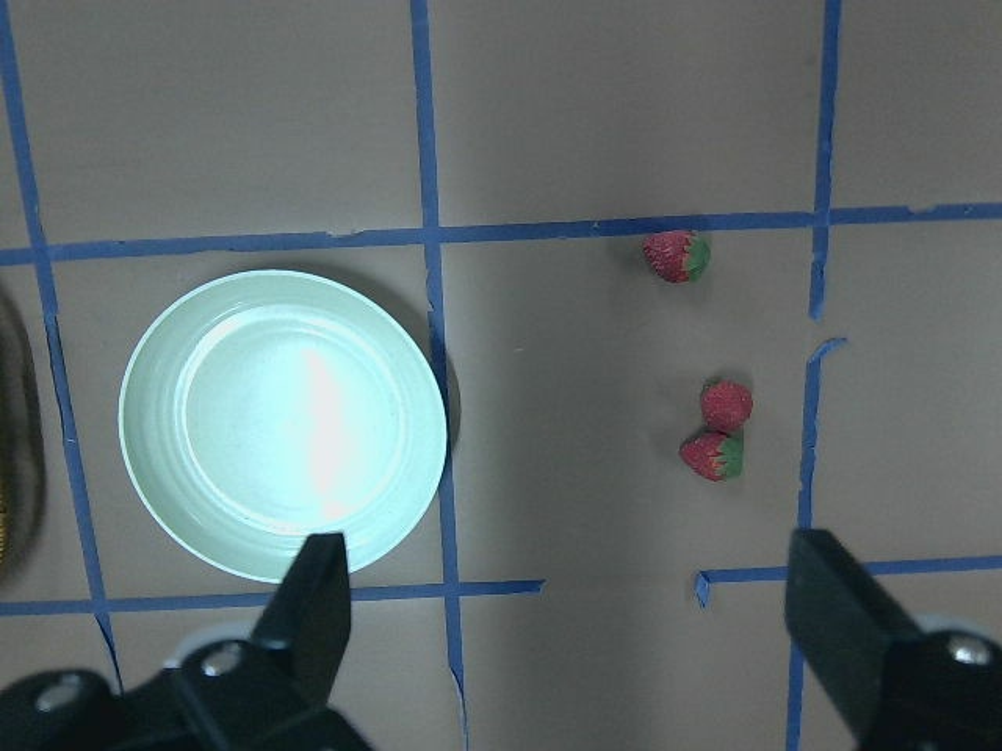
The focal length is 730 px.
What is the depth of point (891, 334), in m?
0.46
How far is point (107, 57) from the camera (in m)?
0.42
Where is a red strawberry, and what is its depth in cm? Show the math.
Position in the image: (677, 254)
Opposite edges: (646, 260), (710, 252)
Span in the image = √((710 − 646)² + (260 − 252)²) = 64 px
Real span ≈ 3.7 cm
Distance = focal length × real span ÷ span in the image = 730 × 3.7 ÷ 64 = 42.2 cm
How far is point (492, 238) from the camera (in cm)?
44.6
